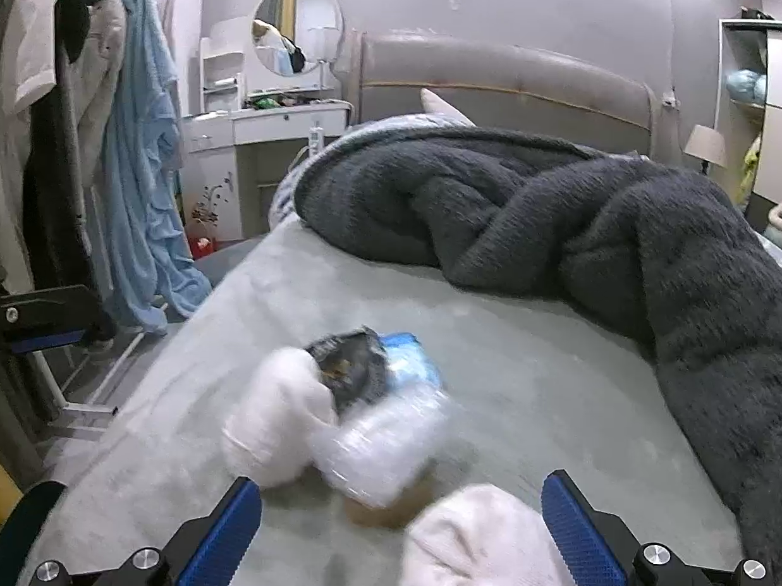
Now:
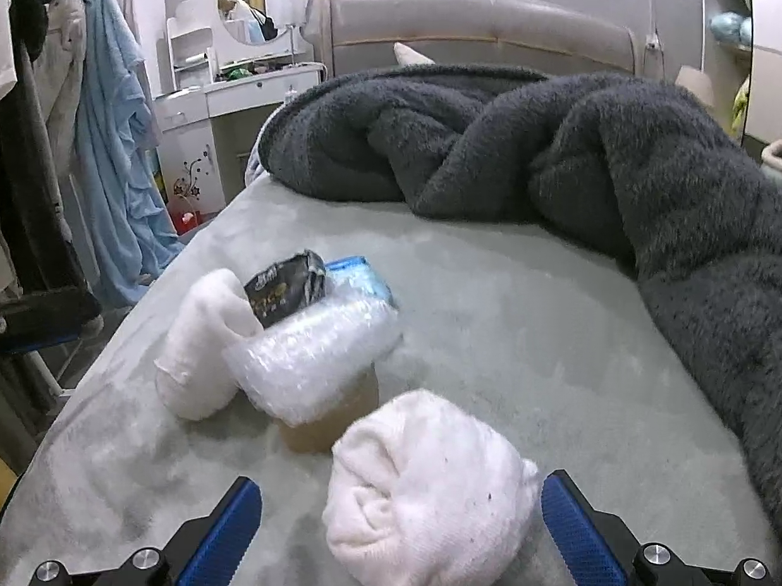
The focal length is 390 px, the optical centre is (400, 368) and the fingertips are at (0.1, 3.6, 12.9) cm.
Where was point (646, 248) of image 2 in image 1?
[666, 339]
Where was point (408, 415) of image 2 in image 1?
[481, 508]
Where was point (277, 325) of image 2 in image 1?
[356, 414]
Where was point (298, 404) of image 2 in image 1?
[381, 493]
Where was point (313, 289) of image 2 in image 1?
[377, 371]
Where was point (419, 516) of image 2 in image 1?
out of view
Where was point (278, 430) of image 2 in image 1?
[342, 503]
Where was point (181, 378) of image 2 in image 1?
[262, 457]
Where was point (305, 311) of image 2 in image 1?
[382, 402]
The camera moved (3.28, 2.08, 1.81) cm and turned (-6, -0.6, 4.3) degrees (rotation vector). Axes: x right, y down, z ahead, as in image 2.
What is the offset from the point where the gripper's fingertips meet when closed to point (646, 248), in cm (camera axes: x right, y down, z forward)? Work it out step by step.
Match in image 1: (666, 339)
Lens distortion: too large to triangulate
Depth by eye ≈ 22.6 cm
Right of the camera ≈ 17.4 cm
Down from the camera ≈ -8.5 cm
From the fingertips = (right, down, depth) - fingertips = (17.4, -8.5, 22.6) - (0.1, 3.6, 12.9) = (17.3, -12.1, 9.7) cm
Between the fingers? no
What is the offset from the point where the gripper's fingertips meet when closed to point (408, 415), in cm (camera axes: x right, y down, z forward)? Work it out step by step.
Match in image 1: (481, 508)
Lens distortion: too large to triangulate
Depth by eye ≈ 11.8 cm
Right of the camera = (x - centre x) × depth / focal length = (408 - 400) × 11.8 / 390 = 0.2 cm
Down from the camera = (y - centre y) × depth / focal length = (415 - 368) × 11.8 / 390 = 1.4 cm
From the fingertips = (right, down, depth) - fingertips = (0.2, 1.4, 11.8) - (0.1, 3.6, 12.9) = (0.1, -2.2, -1.1) cm
Between the fingers? no
